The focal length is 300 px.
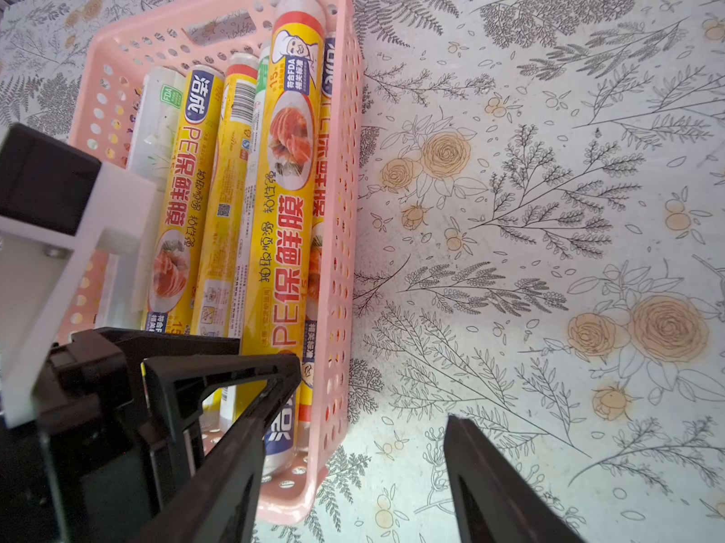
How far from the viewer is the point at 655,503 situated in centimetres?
18.6

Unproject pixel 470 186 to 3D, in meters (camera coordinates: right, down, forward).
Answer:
(0.085, -0.063, 0.244)

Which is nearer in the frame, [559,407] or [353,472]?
[559,407]

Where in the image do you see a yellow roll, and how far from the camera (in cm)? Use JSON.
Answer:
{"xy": [284, 226], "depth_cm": 20.2}

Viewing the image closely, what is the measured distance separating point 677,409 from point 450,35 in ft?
1.008

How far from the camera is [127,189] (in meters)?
0.126

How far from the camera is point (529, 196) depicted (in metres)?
0.232

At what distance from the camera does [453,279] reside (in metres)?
0.235

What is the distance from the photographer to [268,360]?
0.545 feet

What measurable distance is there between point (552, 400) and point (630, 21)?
0.273 m

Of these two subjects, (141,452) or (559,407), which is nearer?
(141,452)

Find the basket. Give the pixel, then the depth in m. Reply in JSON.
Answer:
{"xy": [342, 235], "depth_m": 0.213}

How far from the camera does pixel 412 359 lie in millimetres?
232

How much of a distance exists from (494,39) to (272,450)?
0.338 metres

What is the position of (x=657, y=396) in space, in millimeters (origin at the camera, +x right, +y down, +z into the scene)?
(181, 72, 195)

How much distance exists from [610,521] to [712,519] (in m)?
0.050

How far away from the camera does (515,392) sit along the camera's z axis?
21.2 cm

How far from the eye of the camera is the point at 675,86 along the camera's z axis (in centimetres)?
22.4
